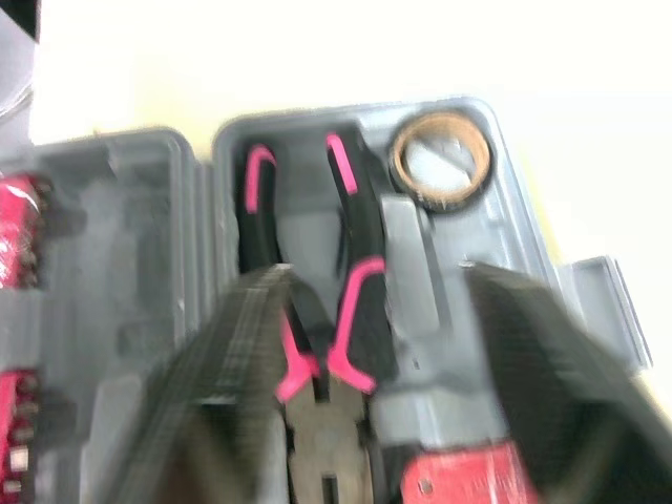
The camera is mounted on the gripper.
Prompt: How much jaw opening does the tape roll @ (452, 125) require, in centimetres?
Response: 3.8 centimetres

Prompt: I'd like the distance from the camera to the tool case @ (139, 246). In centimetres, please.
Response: 15.2 centimetres

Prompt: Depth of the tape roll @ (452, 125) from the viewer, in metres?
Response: 0.159 metres

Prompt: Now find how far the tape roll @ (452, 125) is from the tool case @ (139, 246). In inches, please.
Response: 5.0 inches

